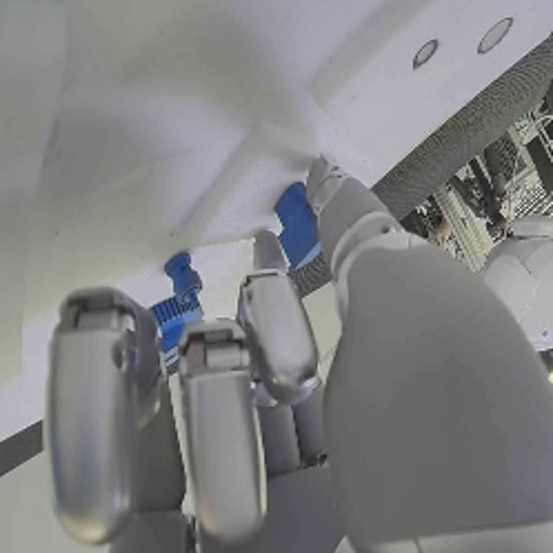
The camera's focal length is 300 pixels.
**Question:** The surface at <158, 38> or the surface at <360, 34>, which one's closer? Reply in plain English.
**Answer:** The surface at <158, 38> is closer.

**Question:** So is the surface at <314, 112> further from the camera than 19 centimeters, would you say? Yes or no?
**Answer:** No

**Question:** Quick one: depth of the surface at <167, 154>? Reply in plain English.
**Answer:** Looks like 8.3 centimeters.

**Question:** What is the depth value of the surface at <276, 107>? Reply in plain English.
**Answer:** Approximately 9.3 centimeters.

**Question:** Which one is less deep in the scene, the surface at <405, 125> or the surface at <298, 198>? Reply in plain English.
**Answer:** The surface at <298, 198> is nearer.

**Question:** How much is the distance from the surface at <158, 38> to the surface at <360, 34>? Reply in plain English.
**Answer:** Close to 5.9 centimeters.

